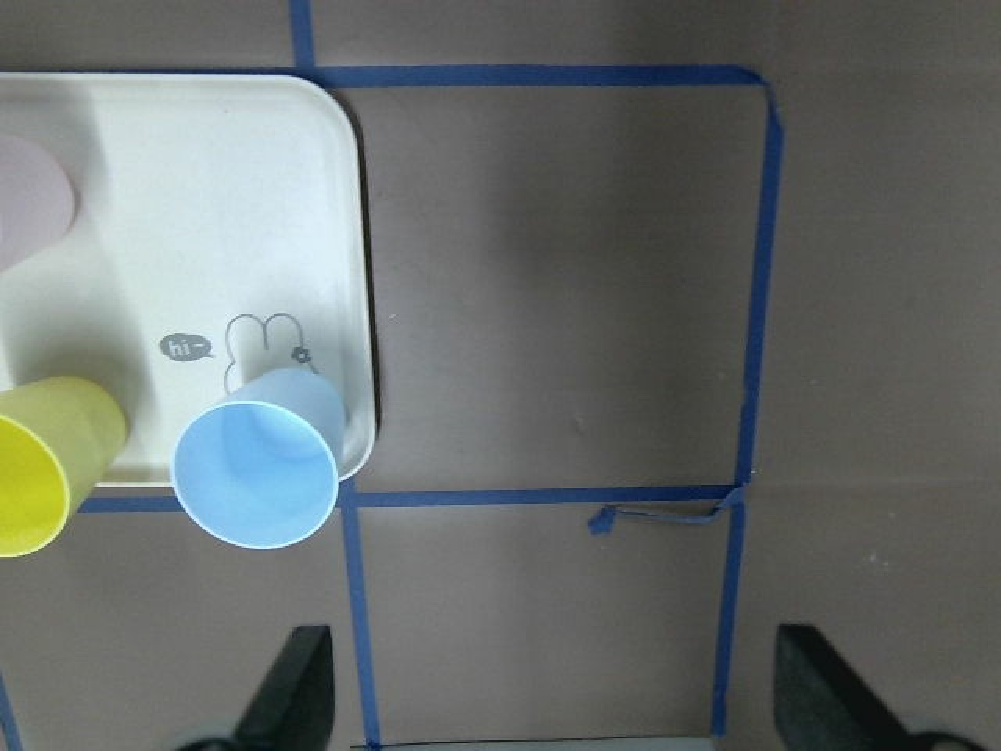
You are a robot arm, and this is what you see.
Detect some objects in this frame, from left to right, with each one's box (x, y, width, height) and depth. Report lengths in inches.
- yellow plastic cup: [0, 377, 127, 180]; 13.2 in
- white tray: [0, 74, 375, 414]; 15.0 in
- pink plastic cup: [0, 133, 75, 139]; 12.8 in
- blue plastic cup: [172, 368, 174, 181]; 15.0 in

